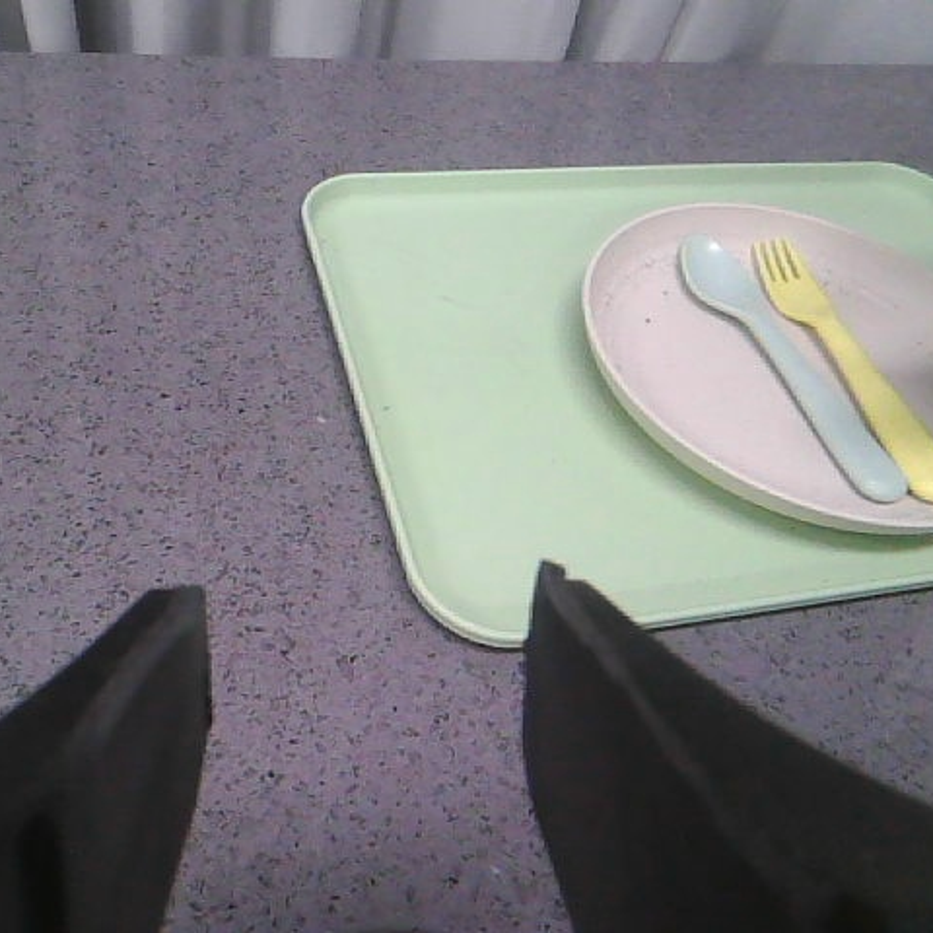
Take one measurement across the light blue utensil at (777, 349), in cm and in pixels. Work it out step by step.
Physical span ≈ 15.9 cm
Endpoints: (685, 239), (900, 497)
Span in pixels = √((900 - 685)² + (497 - 239)²) = 336 px
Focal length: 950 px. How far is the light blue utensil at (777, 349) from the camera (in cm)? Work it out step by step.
Depth = focal length × physical span / span in pixels = 950 × 15.9 / 336 = 45.0 cm
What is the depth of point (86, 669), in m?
0.093
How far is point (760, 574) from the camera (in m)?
0.360
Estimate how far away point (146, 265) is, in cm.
43.7
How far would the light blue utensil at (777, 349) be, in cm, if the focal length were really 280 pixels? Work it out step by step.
Depth = focal length × physical span / span in pixels = 280 × 15.9 / 336 = 13.2 cm
